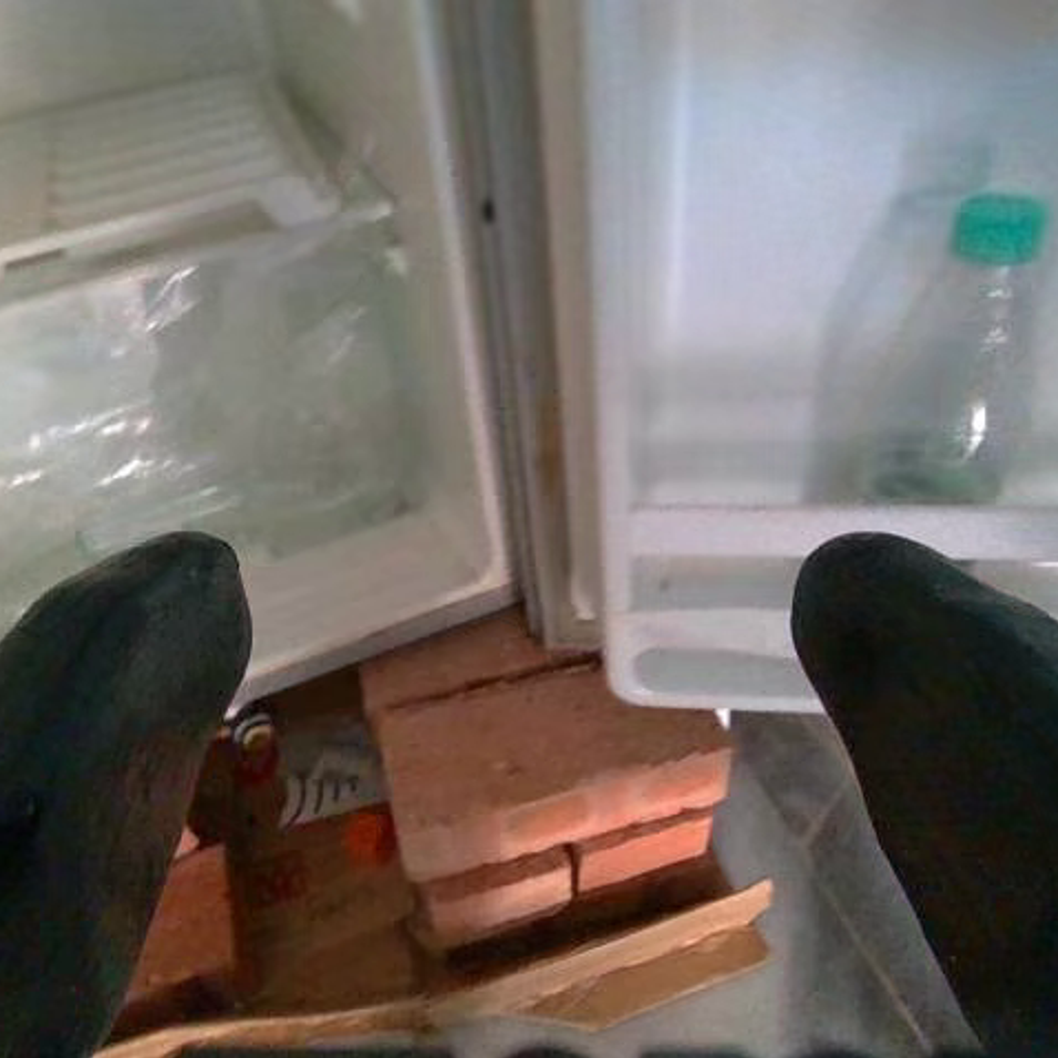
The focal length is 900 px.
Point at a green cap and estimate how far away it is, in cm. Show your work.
Position in the image: (999, 231)
Endpoints: (996, 265), (1002, 196)
Size in the image = √((1002 - 996)² + (265 - 196)²) = 69 px
True size ≈ 2.2 cm
Depth = focal length × true size / size in the image = 900 × 2.2 / 69 = 28.7 cm
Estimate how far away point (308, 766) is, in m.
0.732
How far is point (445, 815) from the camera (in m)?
0.505
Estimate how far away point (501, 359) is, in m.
0.416
